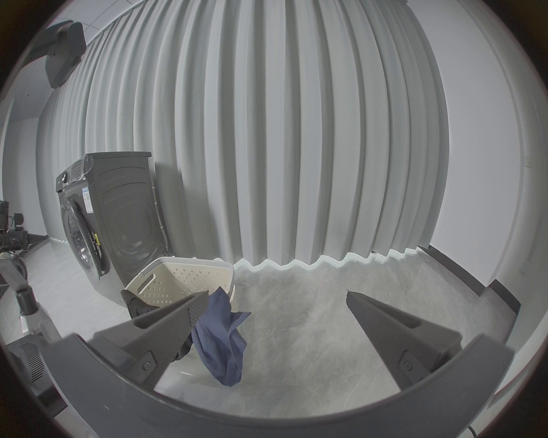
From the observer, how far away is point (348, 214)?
91.9 centimetres

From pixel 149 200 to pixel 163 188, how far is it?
6.79 inches

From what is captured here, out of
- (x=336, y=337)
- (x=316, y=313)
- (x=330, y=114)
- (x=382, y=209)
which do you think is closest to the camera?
(x=336, y=337)

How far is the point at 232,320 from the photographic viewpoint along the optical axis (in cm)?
32.8

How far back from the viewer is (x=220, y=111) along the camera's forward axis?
2.308ft

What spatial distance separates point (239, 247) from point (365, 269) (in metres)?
0.948

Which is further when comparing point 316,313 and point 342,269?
point 342,269

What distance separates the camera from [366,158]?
0.837m

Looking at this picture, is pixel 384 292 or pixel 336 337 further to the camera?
pixel 384 292

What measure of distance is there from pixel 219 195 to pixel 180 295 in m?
0.603

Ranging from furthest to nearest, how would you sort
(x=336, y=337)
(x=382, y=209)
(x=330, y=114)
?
(x=382, y=209), (x=330, y=114), (x=336, y=337)

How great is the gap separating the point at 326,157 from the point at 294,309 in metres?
0.882

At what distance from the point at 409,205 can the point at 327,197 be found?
72.4 cm

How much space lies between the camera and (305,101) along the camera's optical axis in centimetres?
72.5

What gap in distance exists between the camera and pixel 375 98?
2.211ft

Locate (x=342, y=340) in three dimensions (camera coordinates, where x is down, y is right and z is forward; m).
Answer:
(0.546, 0.306, 0.513)

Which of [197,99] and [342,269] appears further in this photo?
[342,269]

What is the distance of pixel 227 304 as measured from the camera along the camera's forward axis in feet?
1.177

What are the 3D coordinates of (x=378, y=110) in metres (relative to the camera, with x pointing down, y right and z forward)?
(-0.702, 0.671, 0.695)

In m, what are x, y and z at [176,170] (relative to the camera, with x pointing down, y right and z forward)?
(-0.336, -0.670, 0.875)

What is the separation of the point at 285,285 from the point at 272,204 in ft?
1.703

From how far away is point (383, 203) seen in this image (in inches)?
36.44

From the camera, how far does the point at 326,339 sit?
53.0cm
